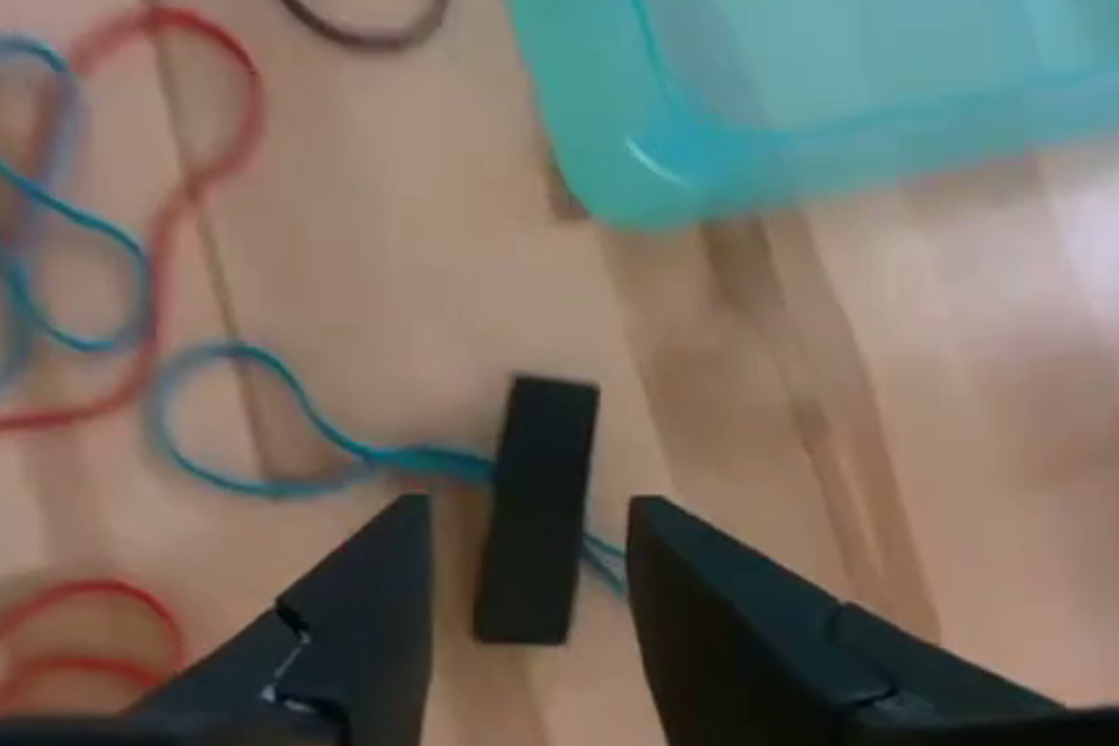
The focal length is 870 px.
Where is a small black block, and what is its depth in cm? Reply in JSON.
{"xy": [535, 546], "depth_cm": 18.2}
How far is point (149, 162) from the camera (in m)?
0.186
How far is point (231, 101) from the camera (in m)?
0.192
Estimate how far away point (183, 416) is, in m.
0.179
